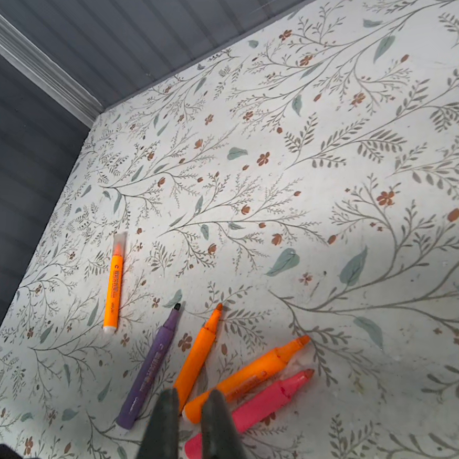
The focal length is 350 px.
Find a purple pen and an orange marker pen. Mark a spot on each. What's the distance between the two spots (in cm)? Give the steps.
Purple pen: at (164, 337), depth ≈ 35.3 cm
Orange marker pen: at (111, 320), depth ≈ 42.2 cm
Gap across the image ≈ 6.8 cm
Depth gap = 42.2 − 35.3 = 6.9 cm
Total distance = √(gap across the image² + depth gap²) = √(6.8² + 6.9²) = 9.7 cm
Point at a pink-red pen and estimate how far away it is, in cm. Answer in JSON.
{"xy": [272, 398], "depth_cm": 25.4}
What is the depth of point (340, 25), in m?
0.415
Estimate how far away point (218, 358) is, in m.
0.312
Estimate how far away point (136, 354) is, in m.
0.382
